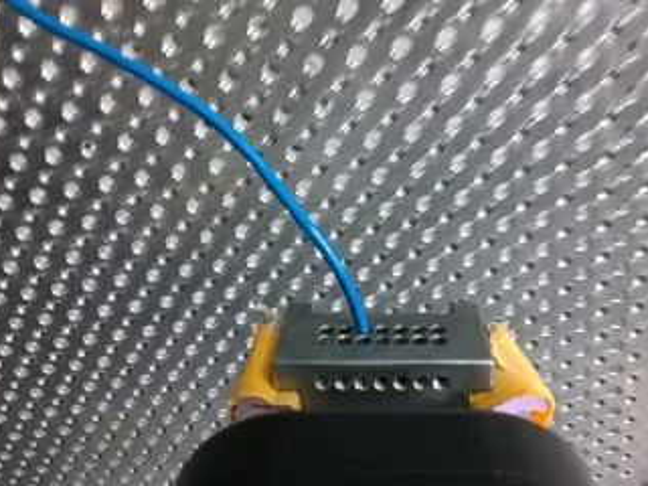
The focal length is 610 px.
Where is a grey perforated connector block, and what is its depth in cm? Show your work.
Position in the image: (414, 365)
Endpoints: (276, 357), (490, 354)
Span in the image = √((490 − 276)² + (357 − 354)²) = 214 px
Physical span ≈ 4.3 cm
Distance from the camera = focal length × physical span / span in the image = 610 × 4.3 / 214 = 12.3 cm
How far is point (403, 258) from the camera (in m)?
0.339
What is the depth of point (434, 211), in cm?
32.0
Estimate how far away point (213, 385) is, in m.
0.406
